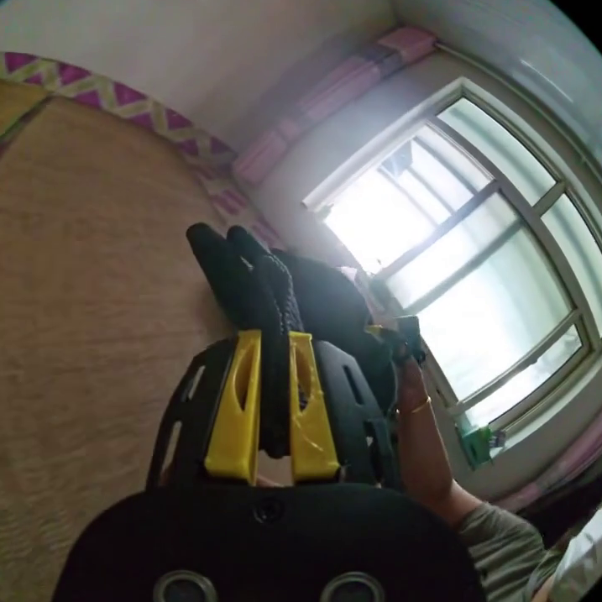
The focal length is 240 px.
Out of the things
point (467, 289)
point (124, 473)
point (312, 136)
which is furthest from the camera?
point (312, 136)

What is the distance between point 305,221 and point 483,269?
1.41 m

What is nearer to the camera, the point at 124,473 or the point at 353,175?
the point at 124,473

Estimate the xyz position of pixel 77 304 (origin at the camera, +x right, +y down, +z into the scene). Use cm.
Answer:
(-39.8, -0.7, 30.8)

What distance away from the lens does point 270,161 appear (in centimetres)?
193.8

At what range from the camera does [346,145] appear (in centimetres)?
175.3

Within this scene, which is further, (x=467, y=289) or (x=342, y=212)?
(x=342, y=212)

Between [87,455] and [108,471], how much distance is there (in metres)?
0.04

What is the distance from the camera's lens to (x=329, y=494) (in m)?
0.04

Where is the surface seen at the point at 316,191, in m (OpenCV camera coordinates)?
(0.136, -0.896, 1.865)

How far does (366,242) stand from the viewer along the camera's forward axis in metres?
1.90

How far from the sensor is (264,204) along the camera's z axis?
2036 millimetres

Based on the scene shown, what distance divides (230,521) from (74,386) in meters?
0.37

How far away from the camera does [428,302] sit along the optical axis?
1.60m

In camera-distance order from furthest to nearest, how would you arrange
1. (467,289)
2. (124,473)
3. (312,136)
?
(312,136) → (467,289) → (124,473)

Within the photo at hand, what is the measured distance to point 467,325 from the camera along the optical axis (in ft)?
4.73

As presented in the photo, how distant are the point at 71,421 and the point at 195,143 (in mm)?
2246

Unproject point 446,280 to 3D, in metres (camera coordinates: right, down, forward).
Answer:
(1.046, -0.172, 1.556)

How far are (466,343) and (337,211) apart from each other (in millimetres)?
1438

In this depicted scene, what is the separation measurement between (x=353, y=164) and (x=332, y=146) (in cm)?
25.1

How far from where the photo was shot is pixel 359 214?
1948 millimetres

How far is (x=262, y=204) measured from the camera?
2.05 m

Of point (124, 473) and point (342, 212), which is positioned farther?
point (342, 212)
